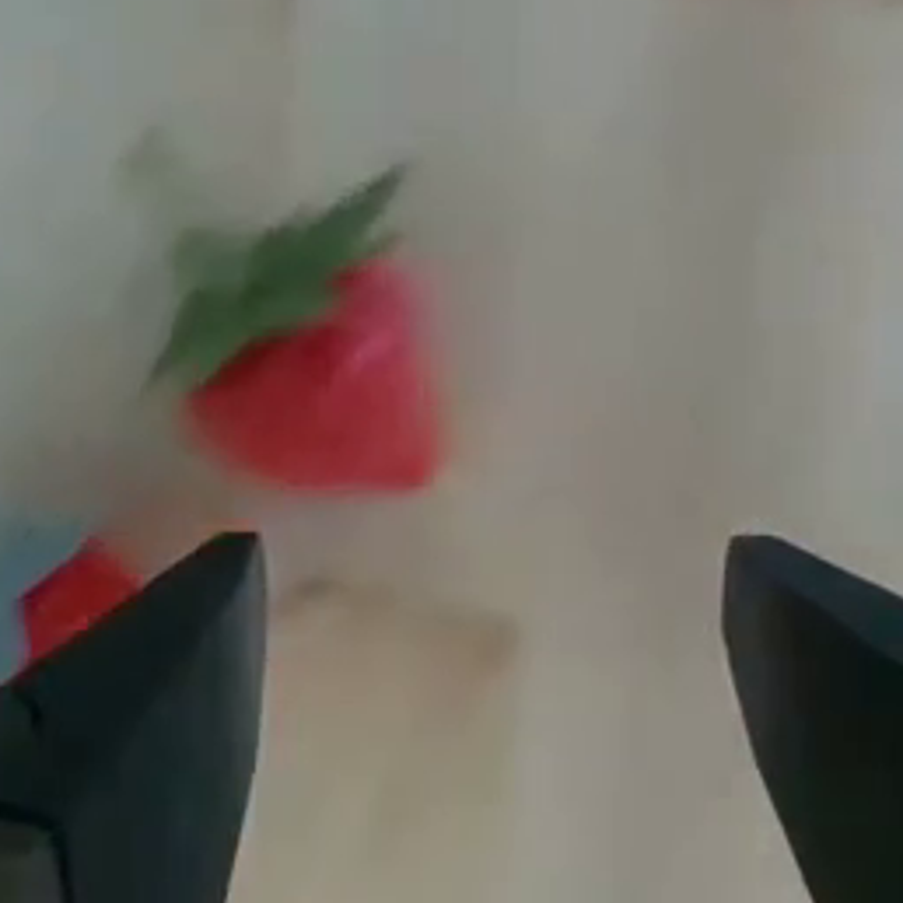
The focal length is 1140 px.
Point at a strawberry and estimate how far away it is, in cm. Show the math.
Pixel: (295, 355)
Edges: (158, 370), (421, 327)
Size in the image = √((421 - 158)² + (370 - 327)²) = 266 px
Real size ≈ 3.8 cm
Distance = focal length · real size / size in the image = 1140 · 3.8 / 266 = 16.3 cm
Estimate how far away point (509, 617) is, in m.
0.168
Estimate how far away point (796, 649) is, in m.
0.091
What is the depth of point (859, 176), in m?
0.169
